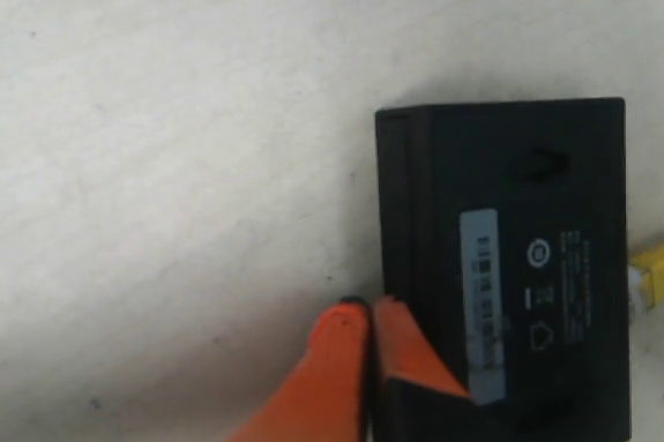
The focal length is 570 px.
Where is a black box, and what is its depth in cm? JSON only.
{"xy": [504, 194], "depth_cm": 11.1}
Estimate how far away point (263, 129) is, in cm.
11.6
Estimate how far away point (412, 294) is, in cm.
11.5
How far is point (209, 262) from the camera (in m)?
0.113
